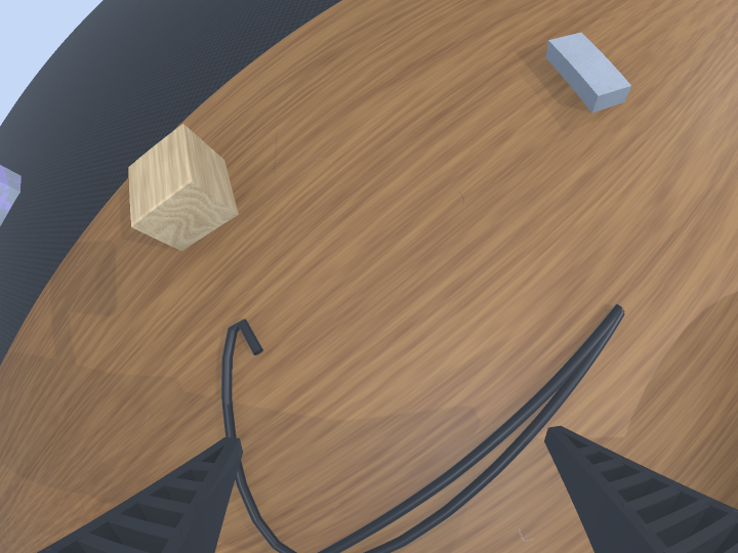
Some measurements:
Q1. Kindly provide the distance between the surface at (103,85) and the block at (587,72). Answer in centimetres. Number only.
A1. 230.6

Q2. Say the depth of the cube at (180,190). Answer in centimetres. Number only.
A2. 14.5

Q3. If I'm looking through this camera, how far away is the block at (587,72) in centimetres? Number only.
A3. 13.7

